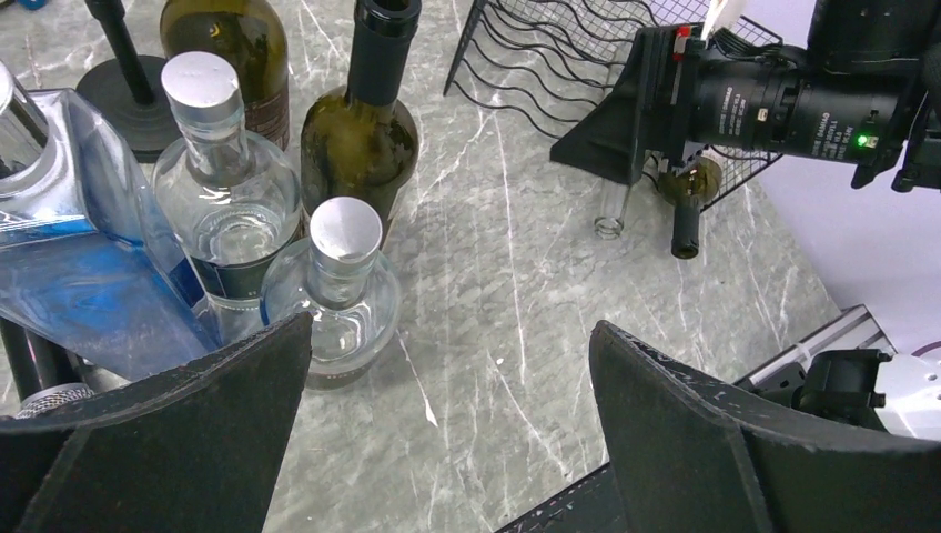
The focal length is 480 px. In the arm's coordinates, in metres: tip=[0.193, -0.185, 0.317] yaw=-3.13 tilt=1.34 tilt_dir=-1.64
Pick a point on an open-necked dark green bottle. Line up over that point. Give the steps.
Open-necked dark green bottle: pixel (366, 129)
Spot straight below the gripper: (341, 432)
Gap right in the picture ~ -0.026 m, after correcting for the viewing angle (in raw pixels, the point is right of the landing spot)
Gap up in the picture ~ 0.144 m
Picture right, in the arm's axes = (cos(yaw), sin(yaw)) = (cos(-3.13), sin(-3.13)) = (-1.000, -0.012)
Picture up, in the arm's axes = (-sin(yaw), cos(yaw)) = (0.012, -1.000)
Move = gap right * picture right + gap up * picture up = -0.026 * (-1.000, -0.012) + 0.144 * (0.012, -1.000) = (0.028, -0.144) m
Goal = tip + move = (0.193, -0.185) + (0.028, -0.144) = (0.221, -0.329) m
Length of the move = sqrt(0.028**2 + (-0.144)**2) = 0.147 m
Lined up before moving (within 0.02 m)? 0.147 >= 0.02, so no
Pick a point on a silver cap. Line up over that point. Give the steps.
Silver cap: pixel (345, 230)
Spot straight below the gripper: (341, 432)
Gap right in the picture ~ -0.031 m
Gap up in the picture ~ 0.062 m
Picture right, in the arm's axes = (cos(yaw), sin(yaw)) = (cos(-3.13), sin(-3.13)) = (-1.000, -0.012)
Picture up, in the arm's axes = (-sin(yaw), cos(yaw)) = (0.012, -1.000)
Move = gap right * picture right + gap up * picture up = -0.031 * (-1.000, -0.012) + 0.062 * (0.012, -1.000) = (0.032, -0.062) m
Goal = tip + move = (0.193, -0.185) + (0.032, -0.062) = (0.225, -0.247) m
Length of the move = sqrt(0.032**2 + (-0.062)**2) = 0.070 m
Lined up before moving (within 0.02 m)? 0.070 >= 0.02, so no
